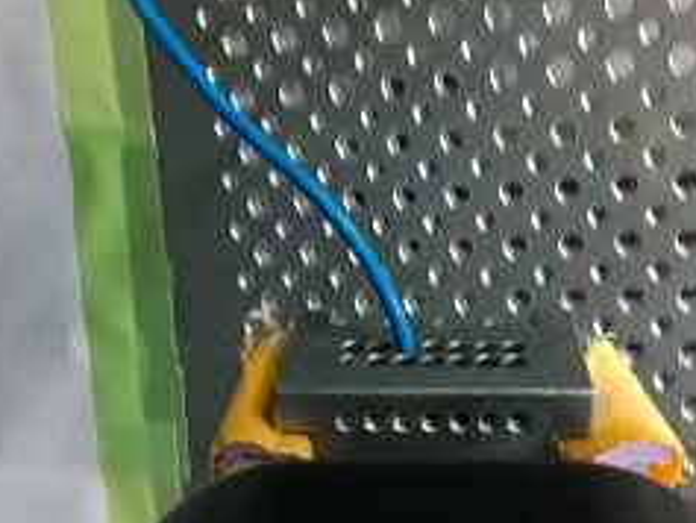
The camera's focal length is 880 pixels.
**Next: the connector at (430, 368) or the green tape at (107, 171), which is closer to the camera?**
the connector

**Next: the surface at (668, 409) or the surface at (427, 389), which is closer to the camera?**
the surface at (427, 389)

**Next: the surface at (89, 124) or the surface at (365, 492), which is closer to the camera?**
the surface at (365, 492)

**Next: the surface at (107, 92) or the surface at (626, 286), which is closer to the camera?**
the surface at (626, 286)

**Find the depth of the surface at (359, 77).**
12.7 inches

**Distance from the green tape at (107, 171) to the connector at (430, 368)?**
10.8 inches

